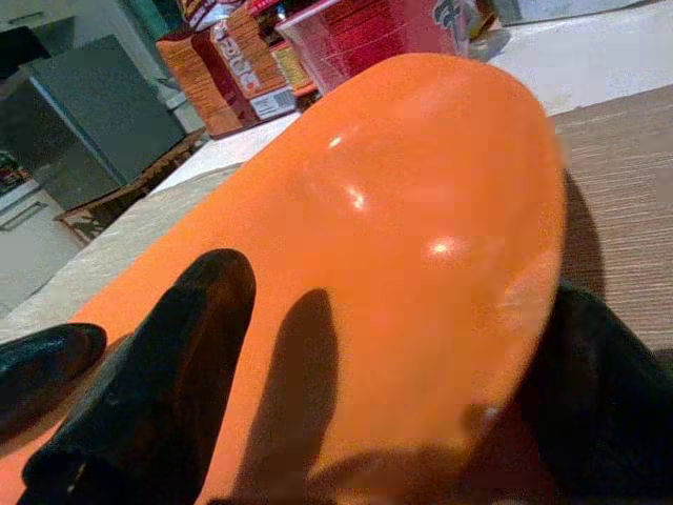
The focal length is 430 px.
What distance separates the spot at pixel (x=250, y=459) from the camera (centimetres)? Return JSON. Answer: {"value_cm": 9.2}
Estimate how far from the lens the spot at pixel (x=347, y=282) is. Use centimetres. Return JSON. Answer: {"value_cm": 12.3}
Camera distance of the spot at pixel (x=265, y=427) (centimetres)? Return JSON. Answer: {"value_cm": 9.7}
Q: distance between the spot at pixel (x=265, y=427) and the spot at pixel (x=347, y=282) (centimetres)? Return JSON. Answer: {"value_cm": 4.5}
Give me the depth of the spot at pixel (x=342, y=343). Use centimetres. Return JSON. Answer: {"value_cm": 10.6}
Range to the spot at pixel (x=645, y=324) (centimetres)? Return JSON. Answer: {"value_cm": 8.8}
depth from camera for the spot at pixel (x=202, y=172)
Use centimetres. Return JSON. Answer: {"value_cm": 42.9}
